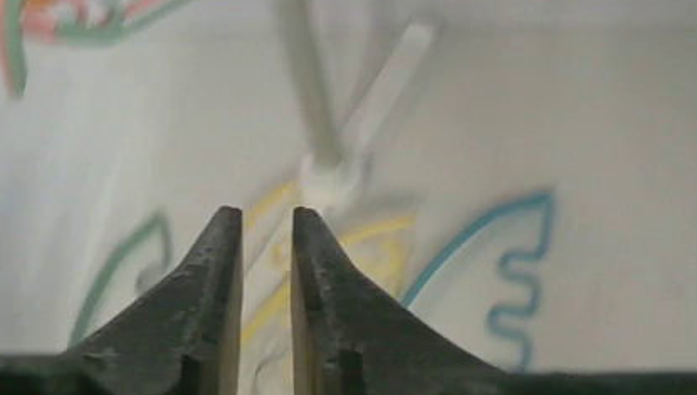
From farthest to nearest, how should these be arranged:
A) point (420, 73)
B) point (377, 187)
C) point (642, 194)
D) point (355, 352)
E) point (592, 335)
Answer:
point (420, 73)
point (377, 187)
point (642, 194)
point (592, 335)
point (355, 352)

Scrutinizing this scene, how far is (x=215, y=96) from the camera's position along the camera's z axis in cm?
74.0

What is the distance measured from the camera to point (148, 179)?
2.300 ft

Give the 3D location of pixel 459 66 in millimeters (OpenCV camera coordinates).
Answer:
(105, -127, 702)

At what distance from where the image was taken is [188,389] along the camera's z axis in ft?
0.208

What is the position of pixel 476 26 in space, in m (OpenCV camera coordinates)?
(0.125, -0.171, 0.722)

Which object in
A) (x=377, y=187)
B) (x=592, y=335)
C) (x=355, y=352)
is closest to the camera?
(x=355, y=352)

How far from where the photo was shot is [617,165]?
0.622m

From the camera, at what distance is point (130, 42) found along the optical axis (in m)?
0.806

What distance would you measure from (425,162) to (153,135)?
280mm

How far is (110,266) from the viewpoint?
2.152 feet

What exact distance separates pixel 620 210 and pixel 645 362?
12.1 cm

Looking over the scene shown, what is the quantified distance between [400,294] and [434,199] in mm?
91

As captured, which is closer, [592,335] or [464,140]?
[592,335]

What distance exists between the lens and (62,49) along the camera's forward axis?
82.1 cm

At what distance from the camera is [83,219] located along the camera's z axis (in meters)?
0.691

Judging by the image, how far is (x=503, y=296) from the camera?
0.582 metres

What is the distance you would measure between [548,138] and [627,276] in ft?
0.448

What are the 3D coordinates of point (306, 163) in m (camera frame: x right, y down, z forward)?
(-0.038, -0.030, 0.634)

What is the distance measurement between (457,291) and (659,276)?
5.80 inches

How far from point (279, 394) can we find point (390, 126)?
0.259 meters

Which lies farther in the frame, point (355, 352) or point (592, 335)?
point (592, 335)

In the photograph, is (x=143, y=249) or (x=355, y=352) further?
(x=143, y=249)
